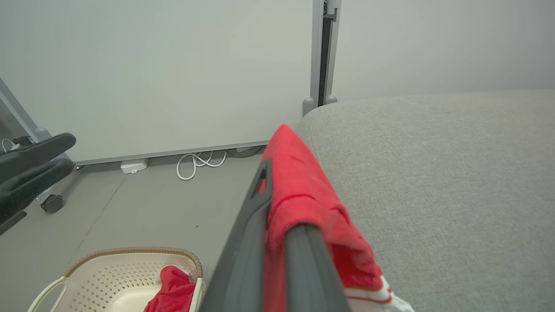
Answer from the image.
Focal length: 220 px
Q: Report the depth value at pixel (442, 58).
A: About 0.678 meters.
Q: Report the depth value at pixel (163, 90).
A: About 0.675 meters.
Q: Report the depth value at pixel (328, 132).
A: About 0.384 meters.
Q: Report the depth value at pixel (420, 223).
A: About 0.221 meters.
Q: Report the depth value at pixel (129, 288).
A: About 0.493 meters.
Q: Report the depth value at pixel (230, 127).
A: About 0.784 meters.
